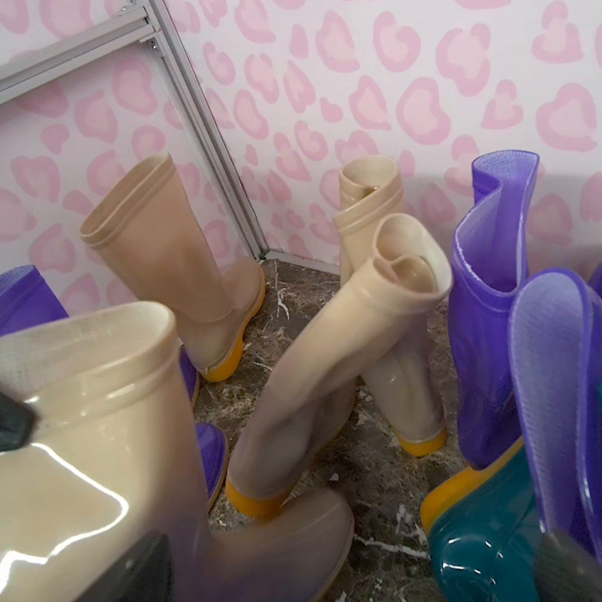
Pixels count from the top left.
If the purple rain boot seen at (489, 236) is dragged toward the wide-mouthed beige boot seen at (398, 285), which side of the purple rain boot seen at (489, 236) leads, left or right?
left
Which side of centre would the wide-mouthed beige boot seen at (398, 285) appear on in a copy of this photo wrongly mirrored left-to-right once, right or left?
left
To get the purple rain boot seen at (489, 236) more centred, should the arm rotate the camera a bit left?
no
